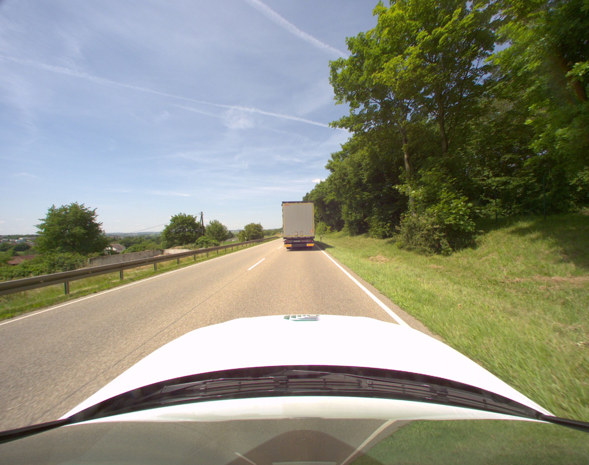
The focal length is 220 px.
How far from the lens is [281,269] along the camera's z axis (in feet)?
29.9

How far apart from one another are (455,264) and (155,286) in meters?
11.0

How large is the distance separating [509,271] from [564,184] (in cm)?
1334

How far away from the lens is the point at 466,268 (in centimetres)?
795

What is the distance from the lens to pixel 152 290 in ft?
21.8

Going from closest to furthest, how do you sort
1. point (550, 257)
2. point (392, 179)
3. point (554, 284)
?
point (554, 284) < point (550, 257) < point (392, 179)

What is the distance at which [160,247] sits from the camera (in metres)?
49.8

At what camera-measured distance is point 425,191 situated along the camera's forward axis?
12077 millimetres

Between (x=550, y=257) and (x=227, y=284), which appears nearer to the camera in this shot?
(x=227, y=284)

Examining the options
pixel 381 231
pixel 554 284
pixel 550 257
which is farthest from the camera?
pixel 381 231

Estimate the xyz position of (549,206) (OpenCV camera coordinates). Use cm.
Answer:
(1780, -173, 1563)

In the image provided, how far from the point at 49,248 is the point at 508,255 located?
213 feet

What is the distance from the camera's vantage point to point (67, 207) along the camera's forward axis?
43.5 meters

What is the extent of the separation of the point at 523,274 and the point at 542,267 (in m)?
0.95

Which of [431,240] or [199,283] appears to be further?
[431,240]

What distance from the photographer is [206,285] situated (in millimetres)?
6822

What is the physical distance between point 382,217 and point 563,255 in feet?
51.2

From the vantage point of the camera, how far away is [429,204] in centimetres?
1334

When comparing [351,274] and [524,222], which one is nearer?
[351,274]

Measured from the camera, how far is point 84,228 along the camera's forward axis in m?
45.8

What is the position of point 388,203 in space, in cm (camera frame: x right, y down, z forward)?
(957, -294, 2343)

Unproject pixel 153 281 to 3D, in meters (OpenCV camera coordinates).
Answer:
(-5.33, 1.84, 8.10)

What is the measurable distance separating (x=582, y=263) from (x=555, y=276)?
4.11ft
